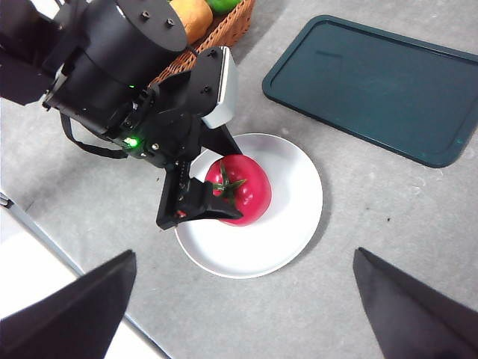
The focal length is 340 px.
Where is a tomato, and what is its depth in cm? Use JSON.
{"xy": [246, 190], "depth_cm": 36.3}
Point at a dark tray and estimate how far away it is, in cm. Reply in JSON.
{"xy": [400, 93], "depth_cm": 42.7}
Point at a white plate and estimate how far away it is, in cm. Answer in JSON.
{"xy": [255, 250], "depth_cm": 38.8}
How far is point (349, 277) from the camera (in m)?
0.354
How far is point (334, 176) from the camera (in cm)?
40.6
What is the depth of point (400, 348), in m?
0.093
